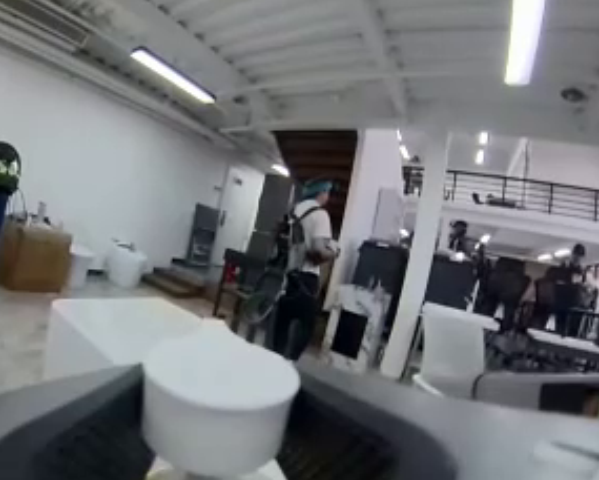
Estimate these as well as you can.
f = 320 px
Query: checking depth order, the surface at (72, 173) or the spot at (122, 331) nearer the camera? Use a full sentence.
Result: Comparing the surface at (72, 173) and the spot at (122, 331), the smaller distance from the camera belongs to the spot at (122, 331).
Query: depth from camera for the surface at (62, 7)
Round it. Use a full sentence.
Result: Looking through the camera, the surface at (62, 7) is about 6ft away.
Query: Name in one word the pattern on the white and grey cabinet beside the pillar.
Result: Marbled
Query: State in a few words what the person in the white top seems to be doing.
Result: Standing in a workspace
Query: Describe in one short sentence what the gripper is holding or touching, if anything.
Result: The gripper does not clearly appear to be holding anything.
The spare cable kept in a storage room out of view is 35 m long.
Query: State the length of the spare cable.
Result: 35 m
